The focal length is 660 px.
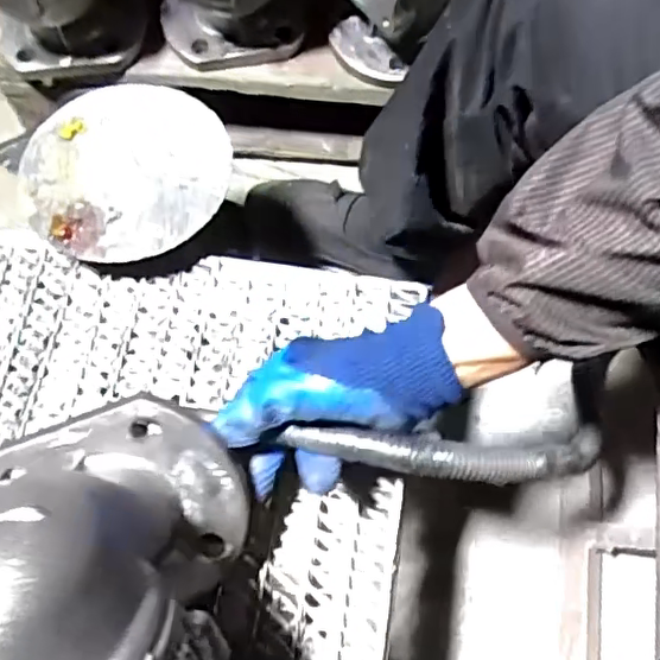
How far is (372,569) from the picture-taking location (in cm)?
45.7

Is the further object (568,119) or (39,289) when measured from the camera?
(39,289)

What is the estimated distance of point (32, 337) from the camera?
52.8 cm

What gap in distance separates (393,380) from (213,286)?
222 mm

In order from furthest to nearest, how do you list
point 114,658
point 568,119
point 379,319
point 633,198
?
1. point 379,319
2. point 568,119
3. point 633,198
4. point 114,658

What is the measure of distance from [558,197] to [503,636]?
1.513 feet

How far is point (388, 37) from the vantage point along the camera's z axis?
2.154ft

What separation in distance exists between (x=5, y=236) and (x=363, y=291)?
30.3 cm

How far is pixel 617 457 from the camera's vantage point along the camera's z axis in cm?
67.0

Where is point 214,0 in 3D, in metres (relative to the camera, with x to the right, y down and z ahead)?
(-0.105, -0.300, 0.599)

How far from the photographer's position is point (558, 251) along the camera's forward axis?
0.311 m

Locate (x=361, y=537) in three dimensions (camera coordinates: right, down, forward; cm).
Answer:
(2.2, 14.6, 46.8)

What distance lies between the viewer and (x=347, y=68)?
0.703m

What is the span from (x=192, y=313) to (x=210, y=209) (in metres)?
0.085

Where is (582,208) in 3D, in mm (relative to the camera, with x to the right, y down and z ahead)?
(124, -60, 322)

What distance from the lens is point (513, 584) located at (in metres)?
0.638

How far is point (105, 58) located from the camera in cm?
67.8

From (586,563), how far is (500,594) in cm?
8.7

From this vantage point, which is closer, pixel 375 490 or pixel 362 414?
pixel 362 414

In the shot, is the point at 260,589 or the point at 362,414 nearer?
the point at 362,414

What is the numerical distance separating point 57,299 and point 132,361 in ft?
0.276

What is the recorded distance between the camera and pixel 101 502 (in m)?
0.310

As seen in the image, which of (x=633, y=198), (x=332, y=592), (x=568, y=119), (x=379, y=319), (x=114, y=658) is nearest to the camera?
(x=114, y=658)
